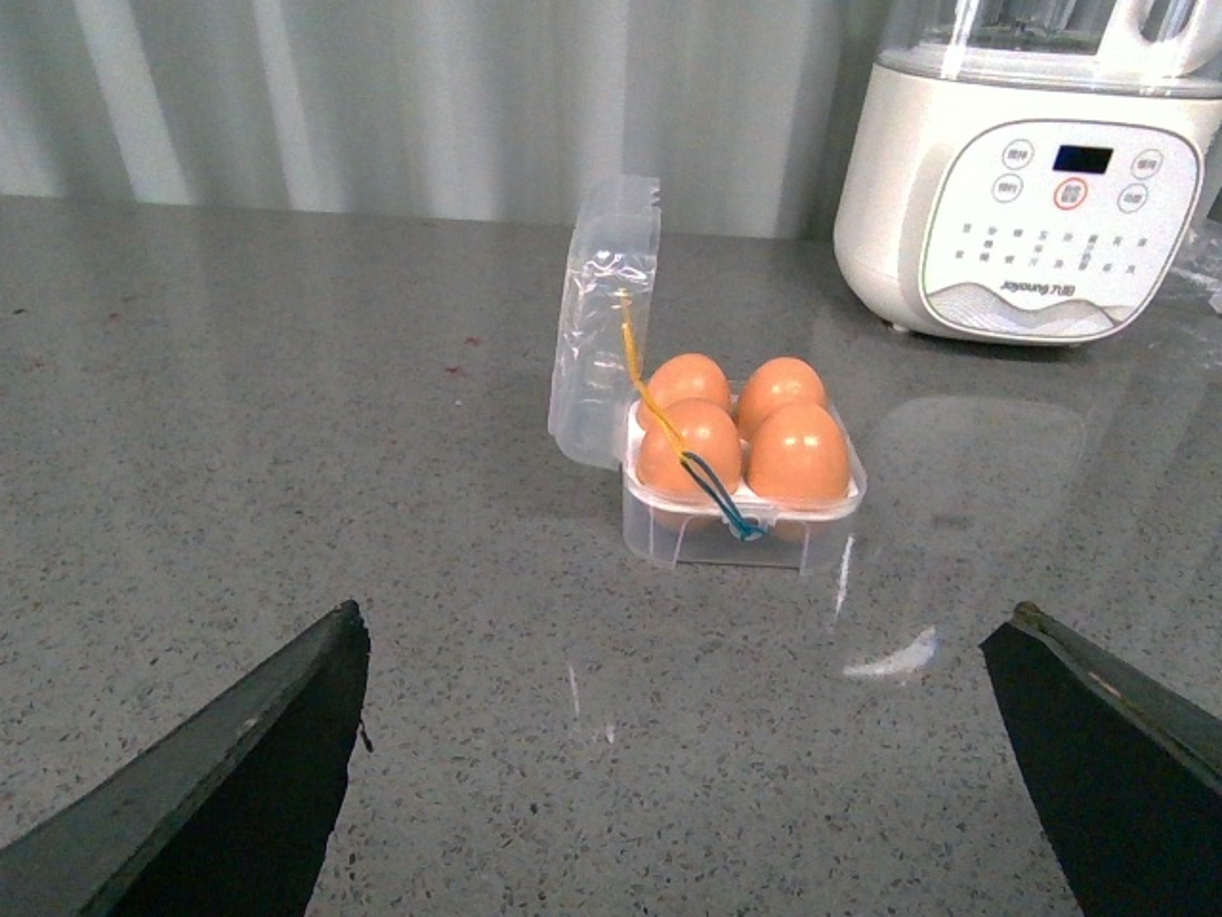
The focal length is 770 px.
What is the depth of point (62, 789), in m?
0.221
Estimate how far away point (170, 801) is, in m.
0.065
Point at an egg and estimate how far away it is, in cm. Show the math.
Pixel: (799, 449)
Edges: (748, 461), (847, 448)
Apparent span = √((847 - 748)² + (461 - 448)²) = 100 px
Actual span ≈ 4.0 cm
Depth = focal length × actual span / apparent span = 770 × 4.0 / 100 = 30.8 cm
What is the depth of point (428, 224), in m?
0.736
